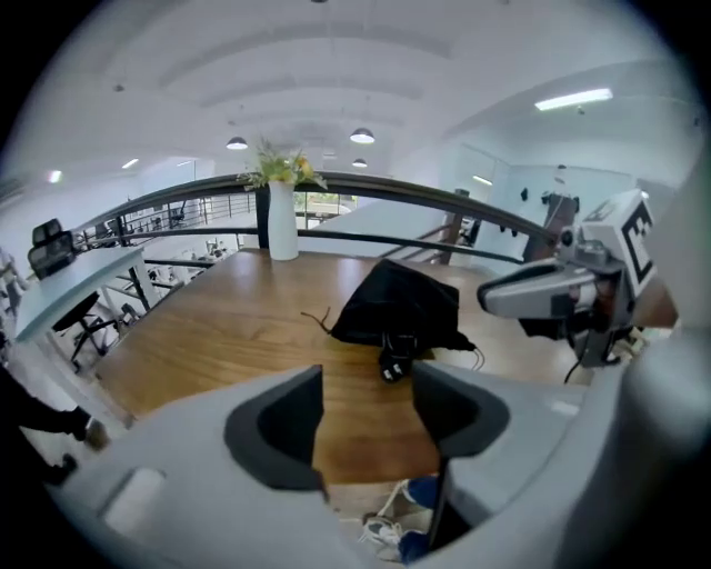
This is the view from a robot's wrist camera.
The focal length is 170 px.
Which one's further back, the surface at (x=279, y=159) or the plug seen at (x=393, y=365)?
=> The surface at (x=279, y=159)
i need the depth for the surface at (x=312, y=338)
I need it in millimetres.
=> Roughly 269 mm
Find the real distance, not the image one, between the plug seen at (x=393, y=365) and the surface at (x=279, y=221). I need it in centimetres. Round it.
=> Roughly 50 cm
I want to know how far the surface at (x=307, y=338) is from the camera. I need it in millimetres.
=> Roughly 268 mm
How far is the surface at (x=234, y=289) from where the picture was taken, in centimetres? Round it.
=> Roughly 36 cm
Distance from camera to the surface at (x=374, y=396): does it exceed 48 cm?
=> No
